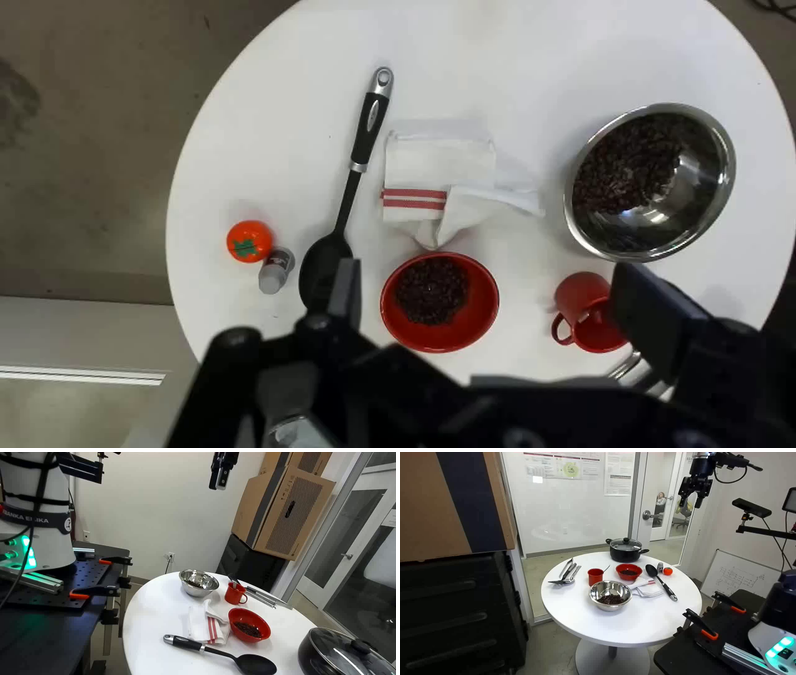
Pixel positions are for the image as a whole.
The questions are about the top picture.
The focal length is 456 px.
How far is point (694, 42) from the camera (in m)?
0.509
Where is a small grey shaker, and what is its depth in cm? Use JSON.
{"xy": [275, 272], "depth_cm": 59.6}
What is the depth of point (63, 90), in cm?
134.0
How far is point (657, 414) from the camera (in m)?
0.088
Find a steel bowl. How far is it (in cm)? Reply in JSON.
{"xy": [656, 186], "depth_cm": 56.6}
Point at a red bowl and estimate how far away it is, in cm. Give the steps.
Pixel: (479, 318)
Opposite edges: (380, 303), (499, 303)
Size in the image = 499 - 380 = 119 px
True size: about 15.2 cm
Depth = focal length * true size / size in the image = 456 * 15.2 / 119 = 58.2 cm
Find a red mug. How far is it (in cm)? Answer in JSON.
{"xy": [581, 292], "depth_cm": 58.1}
